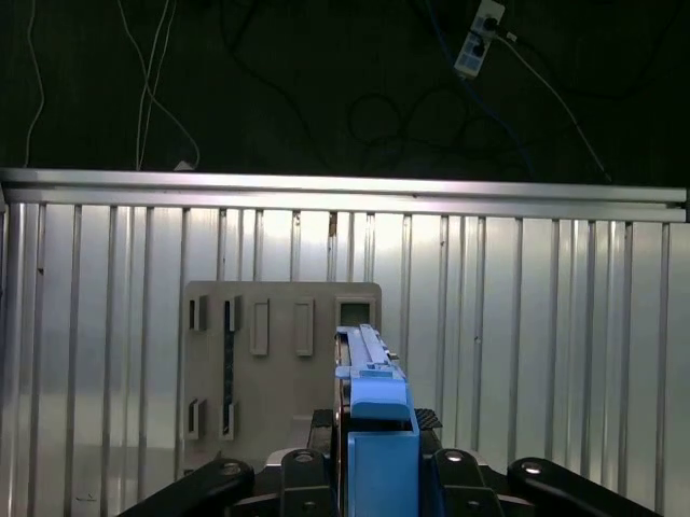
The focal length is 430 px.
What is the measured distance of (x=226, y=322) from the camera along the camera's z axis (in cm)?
43.2

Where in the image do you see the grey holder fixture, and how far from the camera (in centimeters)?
(281, 324), 44.8 centimeters

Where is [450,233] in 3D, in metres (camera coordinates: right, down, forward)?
(0.114, -0.034, 0.458)

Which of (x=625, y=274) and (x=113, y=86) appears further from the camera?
(x=113, y=86)

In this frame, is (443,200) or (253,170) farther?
(253,170)

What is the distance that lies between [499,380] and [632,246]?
8.02 inches

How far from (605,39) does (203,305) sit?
1.46 metres

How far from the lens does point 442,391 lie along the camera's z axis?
1.496 ft

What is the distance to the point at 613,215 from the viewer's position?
0.46 m

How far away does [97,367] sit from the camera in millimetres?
460

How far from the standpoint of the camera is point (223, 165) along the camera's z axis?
1.30 meters

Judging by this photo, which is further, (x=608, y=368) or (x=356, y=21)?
(x=356, y=21)

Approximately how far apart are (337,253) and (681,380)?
1.284 ft

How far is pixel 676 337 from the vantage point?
0.45 metres

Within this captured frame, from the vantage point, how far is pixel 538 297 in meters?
0.46

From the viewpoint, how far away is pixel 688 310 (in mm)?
452

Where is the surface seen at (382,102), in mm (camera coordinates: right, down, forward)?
(118, -490, 1288)

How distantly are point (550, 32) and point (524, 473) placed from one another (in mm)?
1514
